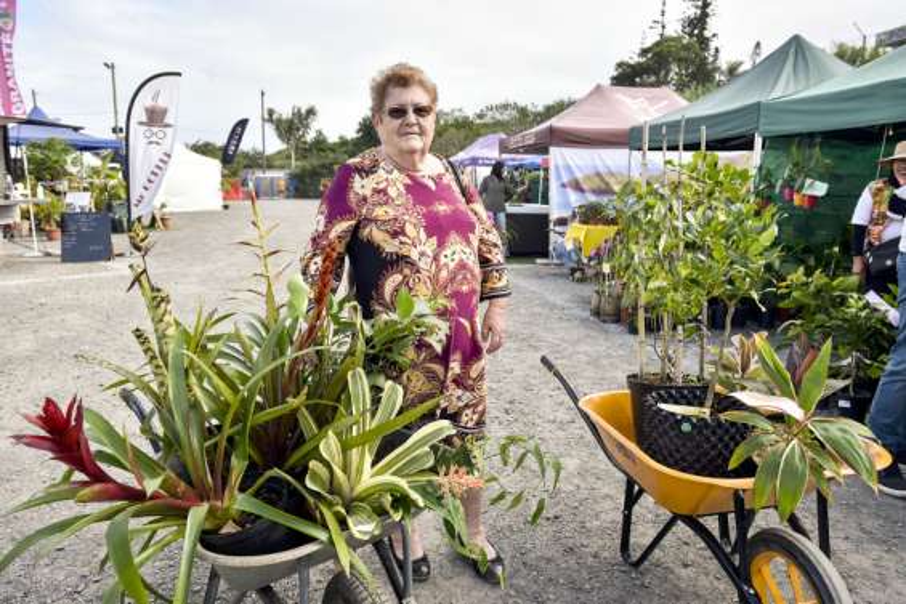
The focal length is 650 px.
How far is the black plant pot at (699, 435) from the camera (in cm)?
176.1
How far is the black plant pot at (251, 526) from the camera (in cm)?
116.6
